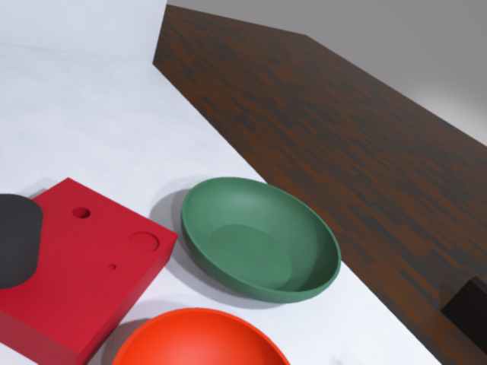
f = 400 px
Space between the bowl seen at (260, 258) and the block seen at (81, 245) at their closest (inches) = 0.2
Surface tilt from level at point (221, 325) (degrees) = 76
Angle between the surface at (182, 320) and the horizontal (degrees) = 79
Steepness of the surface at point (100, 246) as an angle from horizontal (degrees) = 0
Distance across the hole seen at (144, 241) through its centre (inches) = 1.3
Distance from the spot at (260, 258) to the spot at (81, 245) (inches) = 9.1
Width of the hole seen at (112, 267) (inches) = 0.3
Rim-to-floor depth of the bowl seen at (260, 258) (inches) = 2.0
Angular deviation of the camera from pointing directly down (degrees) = 59
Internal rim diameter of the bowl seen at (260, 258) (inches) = 8.1
